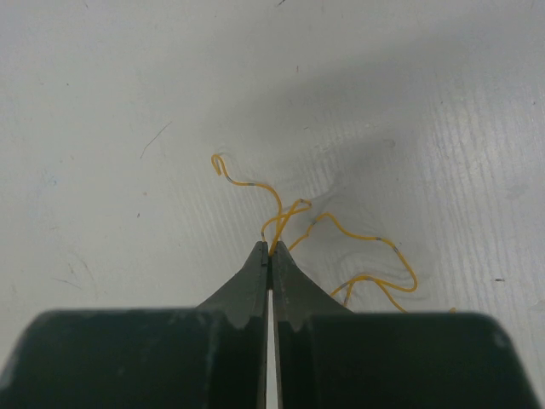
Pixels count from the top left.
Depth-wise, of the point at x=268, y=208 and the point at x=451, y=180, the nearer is the point at x=451, y=180.
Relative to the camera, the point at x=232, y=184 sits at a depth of 19 cm.
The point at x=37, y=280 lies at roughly 27 cm from the camera.
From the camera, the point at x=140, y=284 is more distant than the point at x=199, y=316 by 20 cm.
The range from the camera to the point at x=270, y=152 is 18 cm.
